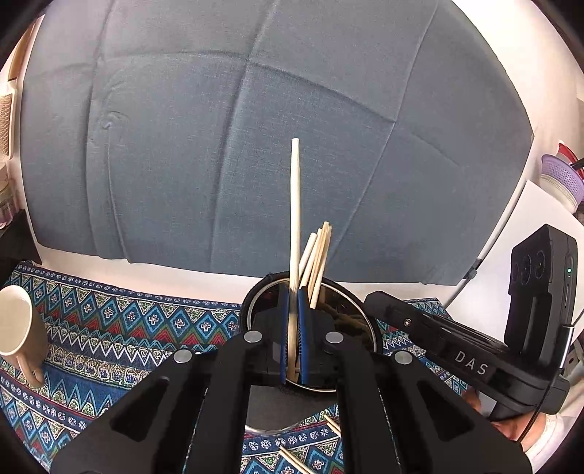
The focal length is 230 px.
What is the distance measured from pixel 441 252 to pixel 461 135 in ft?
0.99

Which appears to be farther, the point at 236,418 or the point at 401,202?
the point at 401,202

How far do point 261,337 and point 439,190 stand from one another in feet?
1.38

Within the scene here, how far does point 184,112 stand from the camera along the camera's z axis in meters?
0.20

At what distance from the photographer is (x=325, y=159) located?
0.28 metres

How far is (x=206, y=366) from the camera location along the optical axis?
0.07 m

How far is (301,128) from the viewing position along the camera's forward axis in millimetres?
245

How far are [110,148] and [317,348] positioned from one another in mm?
304

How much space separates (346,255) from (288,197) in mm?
166

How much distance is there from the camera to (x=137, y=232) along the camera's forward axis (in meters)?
0.28

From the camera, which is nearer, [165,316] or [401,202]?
[165,316]

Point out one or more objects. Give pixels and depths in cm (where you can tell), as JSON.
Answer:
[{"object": "patterned blue cloth", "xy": [109, 328], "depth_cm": 20.4}, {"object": "pale wooden chopstick", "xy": [295, 204], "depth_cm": 14.3}, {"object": "grey-blue fabric backdrop", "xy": [218, 145], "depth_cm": 23.5}, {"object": "cream mug", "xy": [18, 324]}, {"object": "round black holder", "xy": [255, 302], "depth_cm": 14.9}]

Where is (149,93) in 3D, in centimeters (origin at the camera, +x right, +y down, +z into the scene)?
(-15.8, -16.1, 17.5)

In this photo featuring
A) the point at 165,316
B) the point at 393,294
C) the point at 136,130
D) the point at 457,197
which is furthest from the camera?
the point at 393,294

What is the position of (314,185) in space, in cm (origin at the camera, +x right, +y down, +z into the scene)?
(3.2, -7.0, 29.5)

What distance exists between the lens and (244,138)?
0.780ft

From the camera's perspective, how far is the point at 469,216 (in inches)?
16.82

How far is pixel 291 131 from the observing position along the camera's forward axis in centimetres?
24.4
